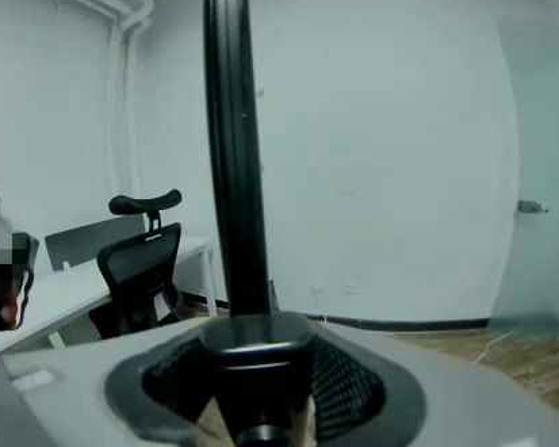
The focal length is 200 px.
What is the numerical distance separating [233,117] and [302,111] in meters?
1.337

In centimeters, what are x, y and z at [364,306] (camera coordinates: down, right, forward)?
(61.6, 63.5, 141.4)

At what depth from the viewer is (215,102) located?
7.8 centimetres

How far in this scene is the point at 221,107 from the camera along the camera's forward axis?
7.8 centimetres

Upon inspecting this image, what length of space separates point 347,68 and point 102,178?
1.895 meters

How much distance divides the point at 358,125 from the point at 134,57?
1.968m

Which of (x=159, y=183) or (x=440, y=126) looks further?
(x=159, y=183)

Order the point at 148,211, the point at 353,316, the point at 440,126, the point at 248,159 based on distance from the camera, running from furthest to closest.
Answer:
the point at 353,316
the point at 440,126
the point at 148,211
the point at 248,159

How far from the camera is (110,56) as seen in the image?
42.41 inches

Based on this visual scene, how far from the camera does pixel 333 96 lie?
1.153 metres

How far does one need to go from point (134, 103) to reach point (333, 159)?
1.717 metres

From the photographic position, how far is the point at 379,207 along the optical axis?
1242mm

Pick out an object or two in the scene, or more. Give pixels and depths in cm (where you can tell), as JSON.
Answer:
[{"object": "headrest office chair", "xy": [140, 258], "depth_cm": 86.2}, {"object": "frosted glass door", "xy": [547, 186]}, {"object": "white tabletop", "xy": [64, 294]}]

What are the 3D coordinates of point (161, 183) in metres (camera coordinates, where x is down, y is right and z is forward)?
(-0.344, -1.013, 1.585)

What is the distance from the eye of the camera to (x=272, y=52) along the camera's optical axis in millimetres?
1164

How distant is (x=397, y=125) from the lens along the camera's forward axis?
110.2cm

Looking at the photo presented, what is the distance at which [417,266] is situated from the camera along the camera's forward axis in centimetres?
125.2

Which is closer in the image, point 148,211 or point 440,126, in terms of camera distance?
point 148,211
